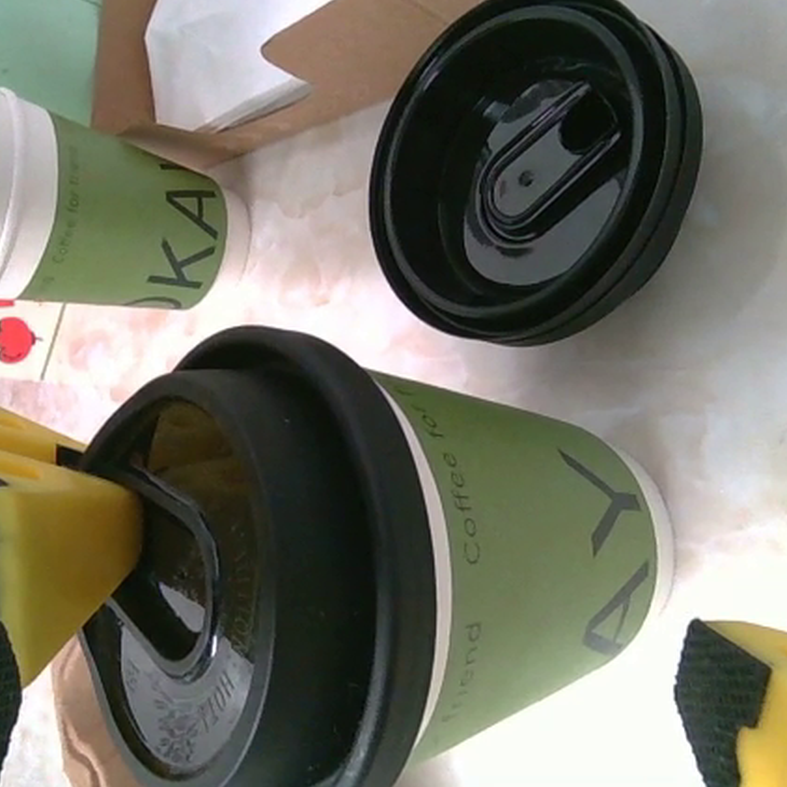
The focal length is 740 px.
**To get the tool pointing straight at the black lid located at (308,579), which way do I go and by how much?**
Left by 0.006 m, up by 0.003 m.

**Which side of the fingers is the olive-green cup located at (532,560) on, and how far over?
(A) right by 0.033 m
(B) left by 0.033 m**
(A) right by 0.033 m

